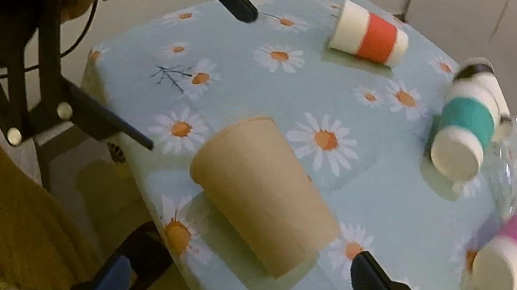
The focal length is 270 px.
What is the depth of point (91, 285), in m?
0.080
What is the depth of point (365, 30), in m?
0.257
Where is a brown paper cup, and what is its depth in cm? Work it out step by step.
Position in the image: (247, 171)
Edge pixels: (220, 131), (308, 260)
Size in pixels = √((308 - 220)² + (260 - 131)²) = 156 px
Actual size ≈ 8.8 cm
Depth = focal length · actual size / size in pixels = 270 · 8.8 / 156 = 15.2 cm
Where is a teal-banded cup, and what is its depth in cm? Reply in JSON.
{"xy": [453, 140], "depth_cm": 18.2}
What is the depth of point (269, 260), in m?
0.150
